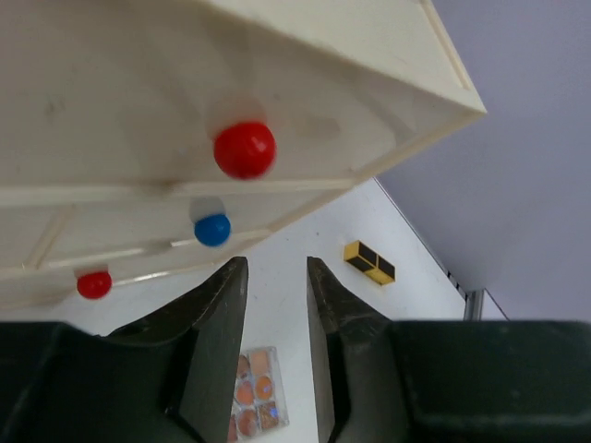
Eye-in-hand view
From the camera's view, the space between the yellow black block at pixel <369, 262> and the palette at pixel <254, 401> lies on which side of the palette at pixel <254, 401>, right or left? right
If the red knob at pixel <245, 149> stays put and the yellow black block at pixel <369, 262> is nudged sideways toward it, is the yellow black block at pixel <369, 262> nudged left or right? left
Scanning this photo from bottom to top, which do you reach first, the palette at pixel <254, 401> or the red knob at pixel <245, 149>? the palette
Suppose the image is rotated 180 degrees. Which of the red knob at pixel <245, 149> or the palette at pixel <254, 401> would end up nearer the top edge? the palette
